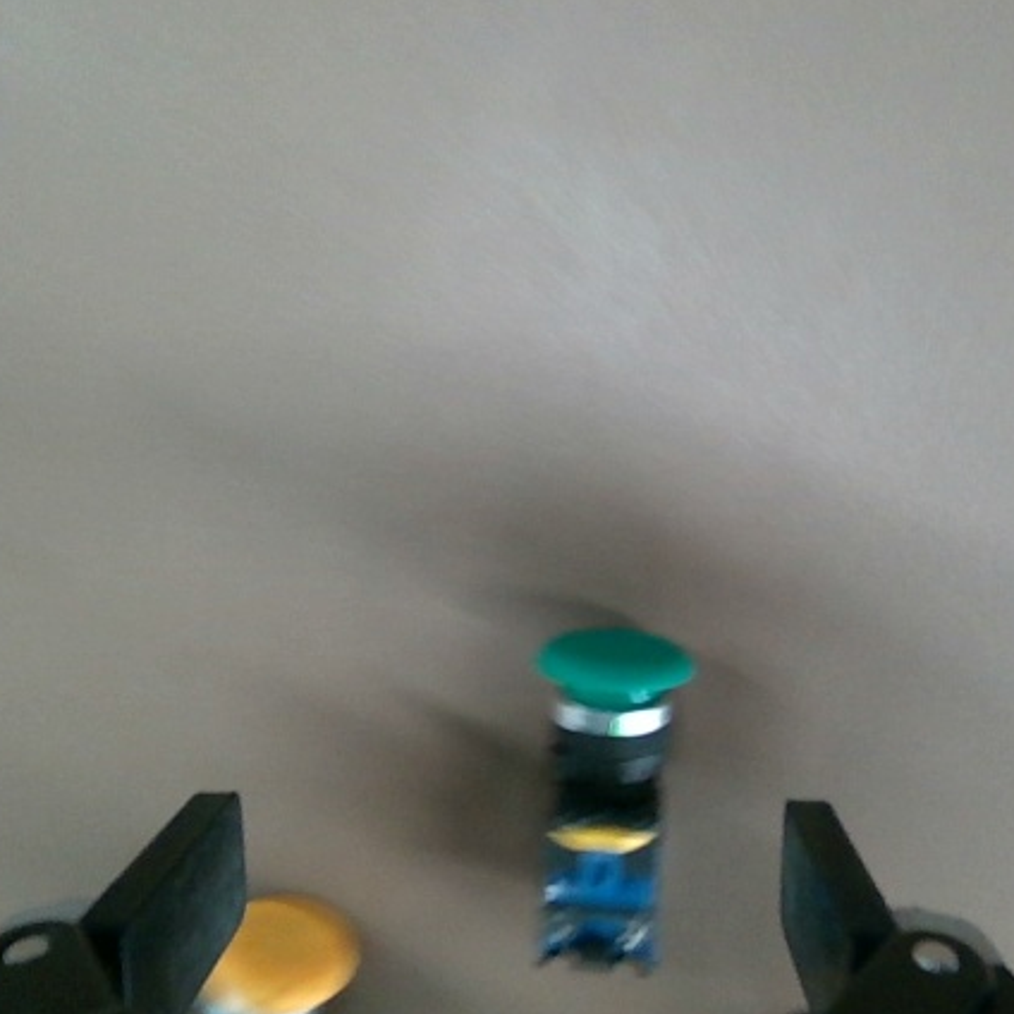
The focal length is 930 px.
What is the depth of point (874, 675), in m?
0.25
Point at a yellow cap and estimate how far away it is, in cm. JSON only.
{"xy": [278, 962], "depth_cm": 24.3}
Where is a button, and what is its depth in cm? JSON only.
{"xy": [615, 670], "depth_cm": 22.8}
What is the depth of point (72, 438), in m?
0.26
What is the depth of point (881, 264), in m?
0.24
